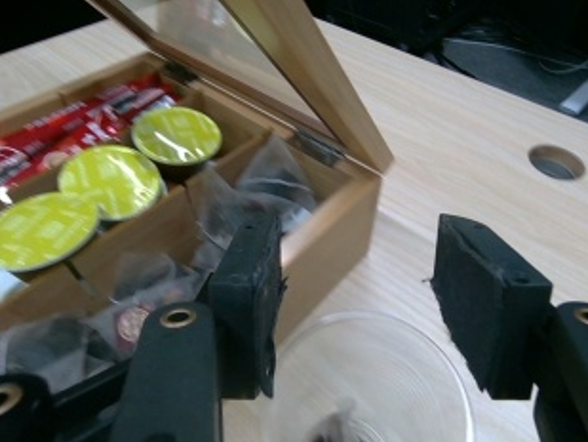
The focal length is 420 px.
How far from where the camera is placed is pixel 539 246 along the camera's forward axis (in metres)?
0.297

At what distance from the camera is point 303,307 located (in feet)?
0.815

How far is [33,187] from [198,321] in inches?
8.72

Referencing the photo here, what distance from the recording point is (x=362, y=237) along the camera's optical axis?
267 mm

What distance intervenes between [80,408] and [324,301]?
0.215 m

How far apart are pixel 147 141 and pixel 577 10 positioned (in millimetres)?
1741

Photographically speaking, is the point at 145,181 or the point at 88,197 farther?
the point at 145,181

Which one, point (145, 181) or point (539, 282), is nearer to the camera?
point (539, 282)

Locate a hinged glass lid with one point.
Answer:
(235,48)

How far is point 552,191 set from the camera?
33.5cm

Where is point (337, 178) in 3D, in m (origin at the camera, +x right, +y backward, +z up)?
(0.026, -0.246, 0.026)

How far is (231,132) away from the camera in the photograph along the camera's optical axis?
298 mm

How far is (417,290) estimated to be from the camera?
275mm

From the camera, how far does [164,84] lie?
1.031 ft

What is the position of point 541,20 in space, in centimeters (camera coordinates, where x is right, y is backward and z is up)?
(98.4, -156.4, 80.0)

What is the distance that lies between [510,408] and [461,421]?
110 mm

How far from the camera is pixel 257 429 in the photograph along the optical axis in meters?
0.221

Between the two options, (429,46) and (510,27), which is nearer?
(429,46)
